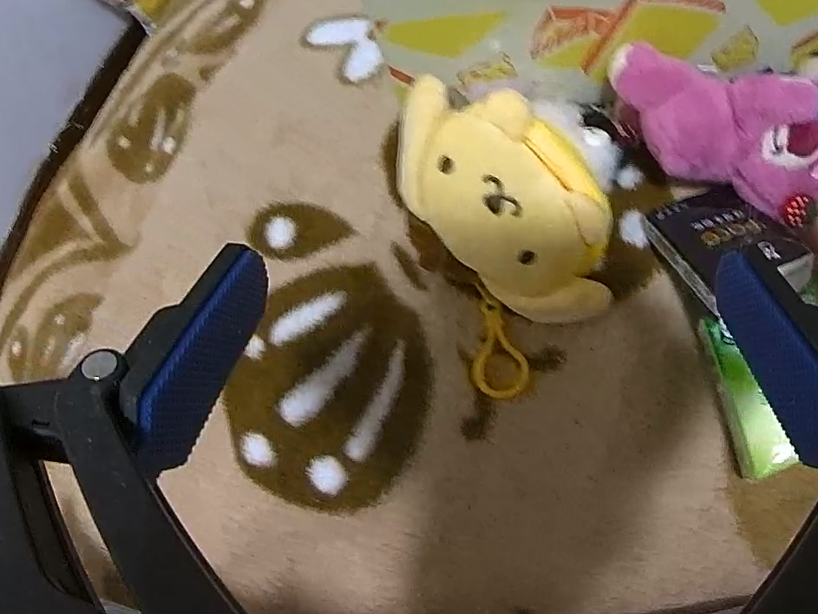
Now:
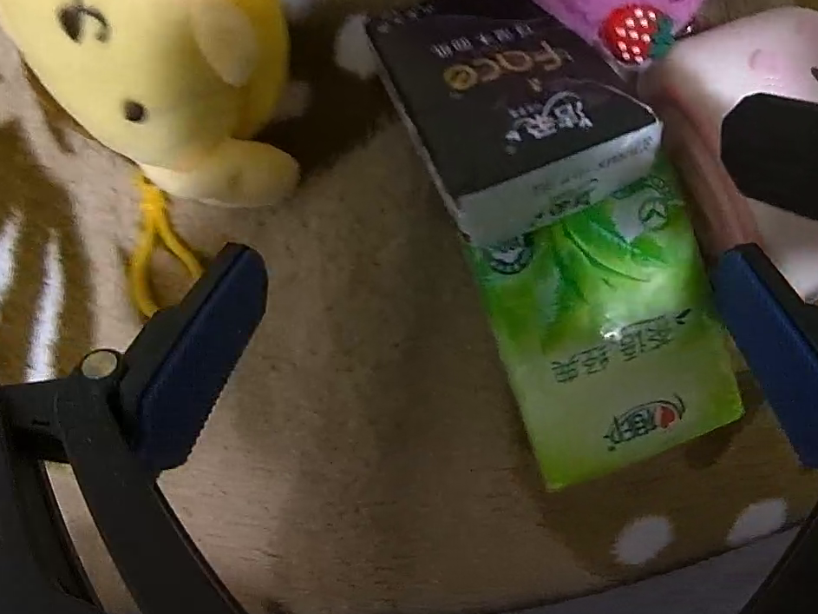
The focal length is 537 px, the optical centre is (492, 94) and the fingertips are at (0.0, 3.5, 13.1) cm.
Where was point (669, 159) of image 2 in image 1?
out of view
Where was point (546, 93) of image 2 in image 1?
[755, 243]
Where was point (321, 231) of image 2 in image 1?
[615, 337]
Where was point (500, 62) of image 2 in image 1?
[729, 230]
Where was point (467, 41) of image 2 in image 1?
[709, 221]
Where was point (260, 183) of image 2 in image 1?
[596, 303]
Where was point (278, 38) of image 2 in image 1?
[609, 220]
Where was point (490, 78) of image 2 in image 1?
[726, 239]
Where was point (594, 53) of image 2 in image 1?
[776, 223]
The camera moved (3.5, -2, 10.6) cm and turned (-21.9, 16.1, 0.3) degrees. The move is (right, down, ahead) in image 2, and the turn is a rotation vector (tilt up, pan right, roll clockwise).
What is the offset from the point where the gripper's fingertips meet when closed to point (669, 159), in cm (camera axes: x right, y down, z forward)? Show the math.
Same point in image 1: out of view, so can't triangulate
Estimated depth ≈ 12.4 cm
Right of the camera ≈ 4.3 cm
Down from the camera ≈ 1.6 cm
From the fingertips = (right, down, depth) − fingertips = (4.3, 1.6, 12.4) − (0.0, 3.5, 13.1) = (4.3, -1.9, -0.7) cm
Would the fingertips close on that exact spot? no
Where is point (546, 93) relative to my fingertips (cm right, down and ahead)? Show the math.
Same point in image 1: (755, 243)
Lens distortion: too large to triangulate
Estimated depth ≈ 11.1 cm
Right of the camera = (x − centre x) × depth ÷ focal length = (546 − 492) × 11.1 ÷ 537 = 1.1 cm
Down from the camera = (y − centre y) × depth ÷ focal length = (93 − 94) × 11.1 ÷ 537 = 0.0 cm
From the fingertips = (right, down, depth) − fingertips = (1.1, 0.0, 11.1) − (0.0, 3.5, 13.1) = (1.1, -3.5, -2.0) cm
Would the fingertips close on that exact spot? no
